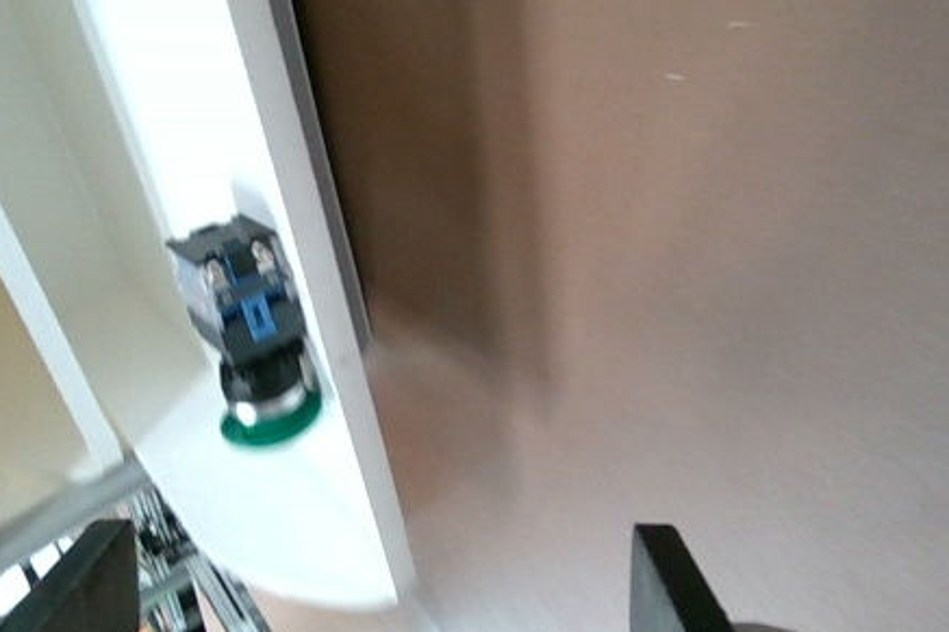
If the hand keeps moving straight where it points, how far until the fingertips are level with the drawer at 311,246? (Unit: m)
The drawer at 311,246 is 0.10 m ahead.
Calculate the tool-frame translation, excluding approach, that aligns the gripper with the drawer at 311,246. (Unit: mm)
You'd move 28 mm left and 56 mm up.
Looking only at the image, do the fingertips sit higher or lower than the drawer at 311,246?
In the image, the fingertips appear lower than the drawer at 311,246.
